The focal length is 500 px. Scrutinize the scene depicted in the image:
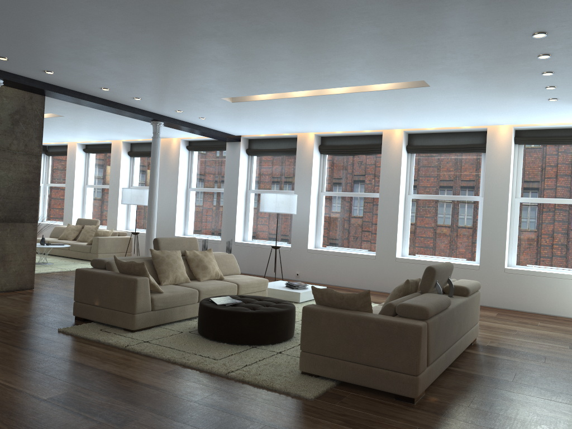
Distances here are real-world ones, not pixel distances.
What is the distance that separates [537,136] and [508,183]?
93 centimetres

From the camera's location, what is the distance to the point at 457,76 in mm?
5535

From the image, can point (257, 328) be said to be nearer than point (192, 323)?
Yes

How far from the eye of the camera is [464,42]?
449 cm

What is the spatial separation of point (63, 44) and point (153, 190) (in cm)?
402

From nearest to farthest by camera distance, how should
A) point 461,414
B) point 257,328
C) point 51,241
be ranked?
point 461,414, point 257,328, point 51,241

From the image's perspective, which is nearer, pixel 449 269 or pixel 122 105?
pixel 449 269

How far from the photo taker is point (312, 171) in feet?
32.9

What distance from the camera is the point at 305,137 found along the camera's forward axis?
10135 mm

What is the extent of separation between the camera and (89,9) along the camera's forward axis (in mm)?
4239

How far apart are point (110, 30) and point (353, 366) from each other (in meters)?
3.78

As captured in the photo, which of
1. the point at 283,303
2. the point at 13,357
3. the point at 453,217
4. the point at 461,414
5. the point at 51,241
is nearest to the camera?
the point at 461,414

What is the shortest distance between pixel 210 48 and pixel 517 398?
425 cm

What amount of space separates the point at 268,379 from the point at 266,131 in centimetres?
677

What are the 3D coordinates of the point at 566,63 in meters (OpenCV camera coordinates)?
(2.78, -1.49, 4.90)

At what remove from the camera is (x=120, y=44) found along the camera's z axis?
16.8 feet

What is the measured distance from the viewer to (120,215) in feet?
42.7

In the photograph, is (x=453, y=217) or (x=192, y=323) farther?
(x=453, y=217)

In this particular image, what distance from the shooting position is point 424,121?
811 centimetres

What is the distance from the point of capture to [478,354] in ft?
16.9

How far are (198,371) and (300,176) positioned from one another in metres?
6.49

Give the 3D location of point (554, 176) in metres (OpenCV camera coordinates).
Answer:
(4.42, -0.62, 8.15)

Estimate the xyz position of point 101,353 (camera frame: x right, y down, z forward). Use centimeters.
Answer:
(-165, 125, 443)
